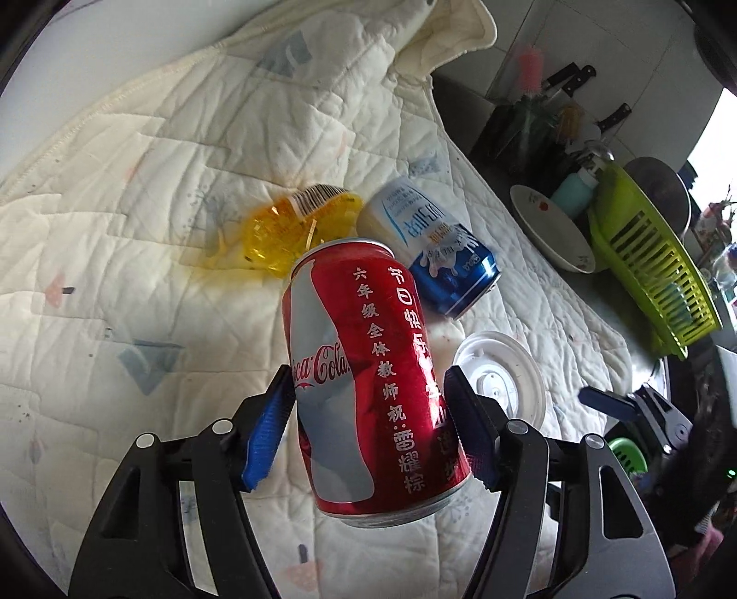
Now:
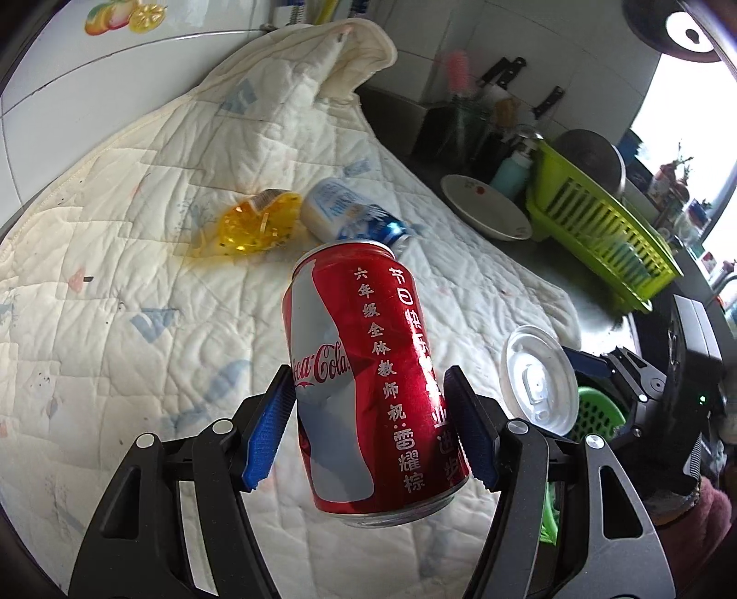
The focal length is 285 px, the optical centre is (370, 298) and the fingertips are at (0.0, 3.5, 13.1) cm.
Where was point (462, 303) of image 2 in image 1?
[535, 353]
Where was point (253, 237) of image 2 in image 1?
[294, 254]
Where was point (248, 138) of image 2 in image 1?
[294, 110]
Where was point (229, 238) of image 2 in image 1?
[258, 252]
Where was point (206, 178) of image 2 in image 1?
[230, 159]
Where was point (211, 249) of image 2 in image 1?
[232, 260]
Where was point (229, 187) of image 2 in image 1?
[262, 176]
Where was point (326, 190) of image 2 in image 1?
[400, 197]
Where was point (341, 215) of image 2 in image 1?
[419, 236]
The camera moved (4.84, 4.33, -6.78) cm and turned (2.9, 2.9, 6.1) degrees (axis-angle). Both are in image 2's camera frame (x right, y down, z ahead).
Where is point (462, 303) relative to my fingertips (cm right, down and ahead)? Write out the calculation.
In image 1: (535, 353)
Lens distortion: too large to triangulate
Depth ≈ 30.8 cm
Right of the camera ≈ 10.3 cm
Down from the camera ≈ 0.6 cm
Offset = (right, down, depth) - fingertips = (10.3, 0.6, 30.8) - (0.0, 3.5, 13.1) = (10.3, -2.9, 17.7) cm
Is that point where the fingertips would close? no
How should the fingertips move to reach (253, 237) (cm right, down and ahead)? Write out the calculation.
In image 1: (294, 254)
Lens distortion: too large to triangulate
Depth ≈ 25.3 cm
Right of the camera ≈ -11.2 cm
Down from the camera ≈ -5.8 cm
Offset = (right, down, depth) - fingertips = (-11.2, -5.8, 25.3) - (0.0, 3.5, 13.1) = (-11.2, -9.3, 12.2) cm
Is that point where the fingertips would close? no
